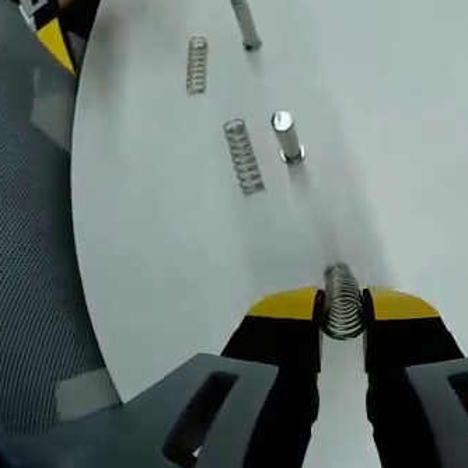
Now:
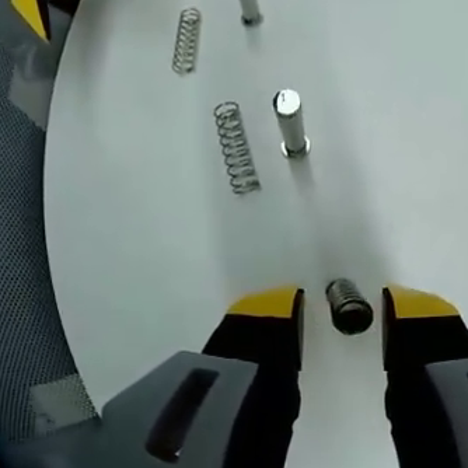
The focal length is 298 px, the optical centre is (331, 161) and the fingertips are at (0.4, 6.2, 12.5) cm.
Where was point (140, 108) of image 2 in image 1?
[159, 125]
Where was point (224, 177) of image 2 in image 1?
[235, 180]
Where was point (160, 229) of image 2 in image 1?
[181, 228]
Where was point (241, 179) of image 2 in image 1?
[249, 181]
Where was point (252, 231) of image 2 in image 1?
[260, 227]
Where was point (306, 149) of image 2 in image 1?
[301, 155]
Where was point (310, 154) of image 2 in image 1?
[305, 160]
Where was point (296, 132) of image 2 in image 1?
[292, 142]
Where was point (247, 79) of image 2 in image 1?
[251, 97]
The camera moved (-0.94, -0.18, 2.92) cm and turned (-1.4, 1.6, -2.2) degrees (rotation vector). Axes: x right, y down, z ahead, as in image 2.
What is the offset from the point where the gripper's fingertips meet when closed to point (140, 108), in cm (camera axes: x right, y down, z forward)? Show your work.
Same point in image 1: (159, 125)
Lens distortion: too large to triangulate
Depth ≈ 17.6 cm
Right of the camera ≈ -13.5 cm
Down from the camera ≈ -3.7 cm
From the fingertips = (right, down, depth) − fingertips = (-13.5, -3.7, 17.6) − (0.4, 6.2, 12.5) = (-13.9, -9.9, 5.1) cm
Between the fingers? no
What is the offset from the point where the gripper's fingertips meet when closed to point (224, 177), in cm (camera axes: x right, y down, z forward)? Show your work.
Same point in image 1: (235, 180)
Lens distortion: small
Without the rotation = (235, 180) rotated by (1.4, -1.6, 2.2) degrees = (225, 169)
Parallax in y = 169 − 177 = -8 px, too small to triangulate
Depth ≈ 16.6 cm
Right of the camera ≈ -6.3 cm
Down from the camera ≈ 0.9 cm
From the fingertips = (right, down, depth) − fingertips = (-6.3, 0.9, 16.6) − (0.4, 6.2, 12.5) = (-6.7, -5.3, 4.1) cm
Between the fingers? no
